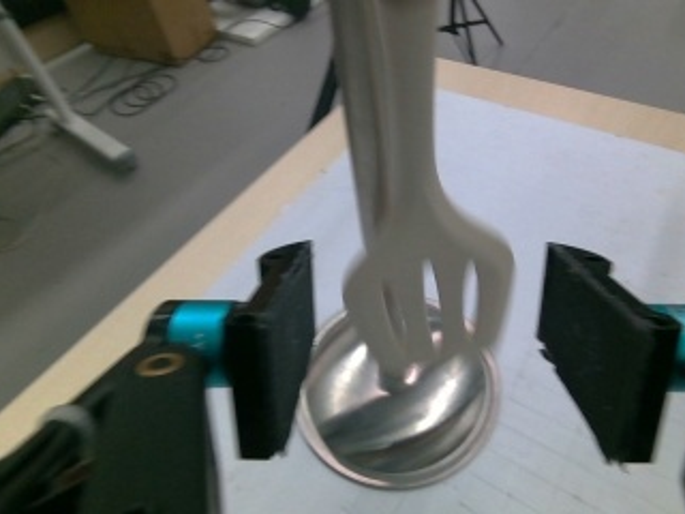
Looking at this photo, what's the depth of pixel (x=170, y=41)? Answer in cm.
197.4 centimeters
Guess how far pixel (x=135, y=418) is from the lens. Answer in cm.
6.0 centimeters
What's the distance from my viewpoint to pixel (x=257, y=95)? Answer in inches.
71.6 inches
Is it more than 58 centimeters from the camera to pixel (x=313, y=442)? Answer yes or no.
No
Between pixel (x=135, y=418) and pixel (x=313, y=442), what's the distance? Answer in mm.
275 millimeters
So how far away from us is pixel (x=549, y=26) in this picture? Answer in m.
1.912 meters
